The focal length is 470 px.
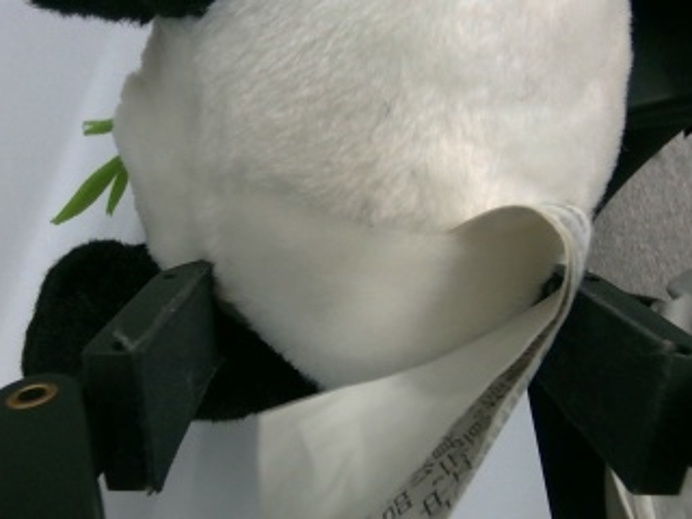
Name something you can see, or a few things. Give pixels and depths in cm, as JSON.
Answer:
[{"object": "sewn-in label", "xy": [455, 431], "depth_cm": 7.9}]

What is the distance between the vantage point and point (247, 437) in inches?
7.47

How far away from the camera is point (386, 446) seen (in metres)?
0.081

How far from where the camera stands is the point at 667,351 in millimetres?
68

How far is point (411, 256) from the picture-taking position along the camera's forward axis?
0.092m

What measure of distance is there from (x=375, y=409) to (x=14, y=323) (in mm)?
188

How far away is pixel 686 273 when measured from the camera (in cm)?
38.0

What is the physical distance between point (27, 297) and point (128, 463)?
0.178 metres

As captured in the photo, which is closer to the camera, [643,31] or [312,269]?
[312,269]

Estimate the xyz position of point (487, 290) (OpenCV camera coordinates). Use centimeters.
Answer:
(2.6, 0.6, 8.6)

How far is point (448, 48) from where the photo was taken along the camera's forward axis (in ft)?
0.302

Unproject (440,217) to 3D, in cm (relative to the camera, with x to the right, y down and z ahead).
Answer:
(1.8, -0.8, 9.0)

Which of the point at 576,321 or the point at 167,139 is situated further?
the point at 167,139

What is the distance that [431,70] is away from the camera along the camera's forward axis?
0.307 feet

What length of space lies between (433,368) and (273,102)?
2.46 inches

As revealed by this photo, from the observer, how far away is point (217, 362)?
0.098m

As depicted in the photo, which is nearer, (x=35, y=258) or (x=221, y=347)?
(x=221, y=347)
